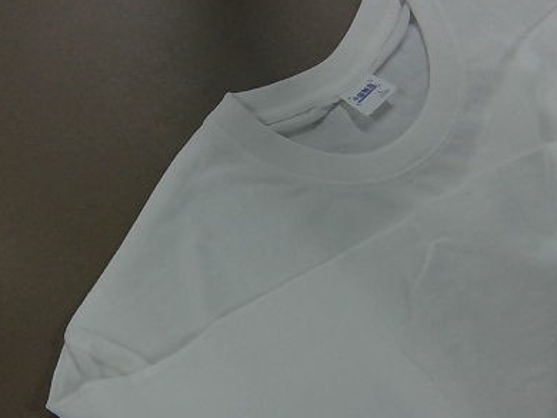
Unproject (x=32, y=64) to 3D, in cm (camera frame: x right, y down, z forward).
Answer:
(-15.9, -9.3, 41.9)

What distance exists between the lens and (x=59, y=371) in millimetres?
342

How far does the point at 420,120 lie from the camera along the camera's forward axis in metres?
0.44

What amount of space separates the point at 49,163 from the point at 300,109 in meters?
0.16

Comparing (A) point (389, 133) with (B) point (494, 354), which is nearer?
(B) point (494, 354)

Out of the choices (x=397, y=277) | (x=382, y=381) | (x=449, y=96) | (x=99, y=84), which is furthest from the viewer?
(x=449, y=96)

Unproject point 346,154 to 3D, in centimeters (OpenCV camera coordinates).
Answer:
(4.2, -3.4, 42.5)

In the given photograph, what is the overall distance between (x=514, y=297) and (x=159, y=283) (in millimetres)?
206

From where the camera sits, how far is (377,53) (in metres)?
0.46

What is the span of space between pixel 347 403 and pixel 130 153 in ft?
0.64

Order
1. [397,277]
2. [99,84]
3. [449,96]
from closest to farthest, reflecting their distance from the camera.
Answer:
[397,277], [99,84], [449,96]

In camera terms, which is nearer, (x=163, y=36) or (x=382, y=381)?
(x=382, y=381)

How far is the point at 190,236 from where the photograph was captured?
0.39m

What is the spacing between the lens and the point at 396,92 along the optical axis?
45.1 cm

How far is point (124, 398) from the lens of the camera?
0.34 metres

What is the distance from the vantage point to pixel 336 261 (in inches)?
15.51

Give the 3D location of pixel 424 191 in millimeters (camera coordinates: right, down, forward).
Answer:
(90, -11, 422)

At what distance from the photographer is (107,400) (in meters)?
0.34

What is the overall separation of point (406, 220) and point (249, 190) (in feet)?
0.32

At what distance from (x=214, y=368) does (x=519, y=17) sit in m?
0.33

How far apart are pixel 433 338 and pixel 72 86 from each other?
26.8 centimetres

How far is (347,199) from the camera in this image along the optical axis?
0.41 meters
